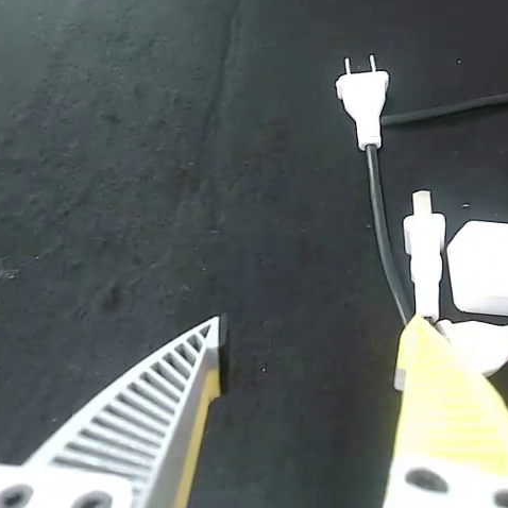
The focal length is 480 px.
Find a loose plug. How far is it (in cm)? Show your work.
Pixel: (363, 97)
Opposite edges: (339, 99), (384, 105)
Size in pixels = sqrt((384 - 339)^2 + (105 - 99)^2) = 45 px
Actual size: about 2.1 cm
Distance = focal length * actual size / size in pixels = 480 * 2.1 / 45 = 22.4 cm
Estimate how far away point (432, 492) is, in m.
0.07
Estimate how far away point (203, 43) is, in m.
0.26
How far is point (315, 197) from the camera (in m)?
0.21
